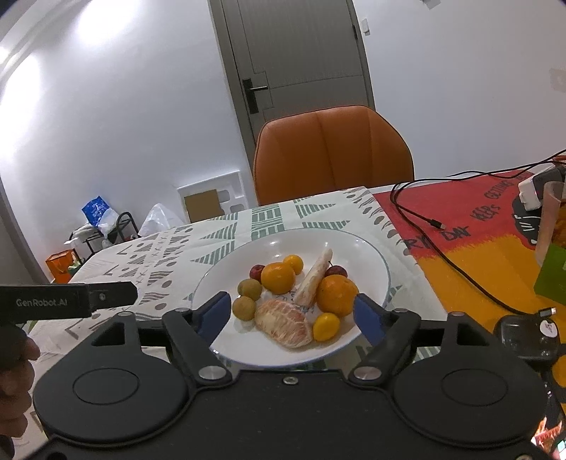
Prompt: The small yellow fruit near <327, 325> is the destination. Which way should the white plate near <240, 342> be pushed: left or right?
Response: right

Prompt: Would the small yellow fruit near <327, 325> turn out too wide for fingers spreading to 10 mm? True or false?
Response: true

